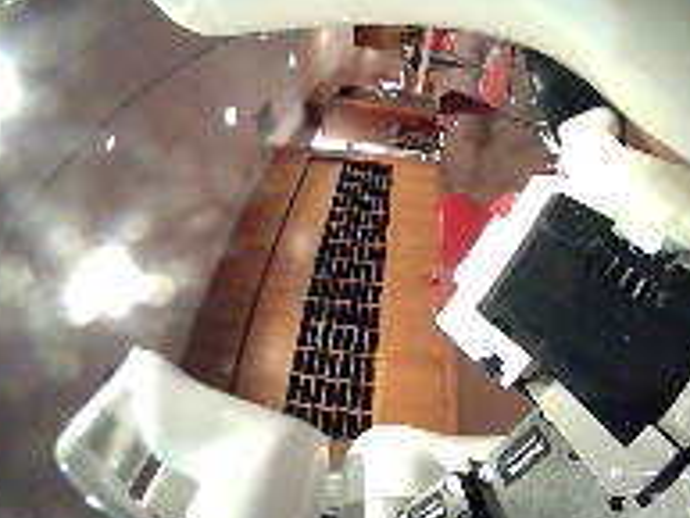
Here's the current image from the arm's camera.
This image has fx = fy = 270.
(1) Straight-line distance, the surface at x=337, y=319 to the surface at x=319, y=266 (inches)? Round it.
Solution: My estimate is 29 in.
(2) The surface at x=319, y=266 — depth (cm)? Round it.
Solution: The surface at x=319, y=266 sits about 336 cm away.
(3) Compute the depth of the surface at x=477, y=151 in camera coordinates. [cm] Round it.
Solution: Roughly 260 cm.
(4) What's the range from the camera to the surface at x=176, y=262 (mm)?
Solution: Roughly 2691 mm.
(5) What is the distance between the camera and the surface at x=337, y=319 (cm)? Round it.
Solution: Roughly 300 cm.
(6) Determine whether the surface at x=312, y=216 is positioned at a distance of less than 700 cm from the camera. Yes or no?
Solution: Yes
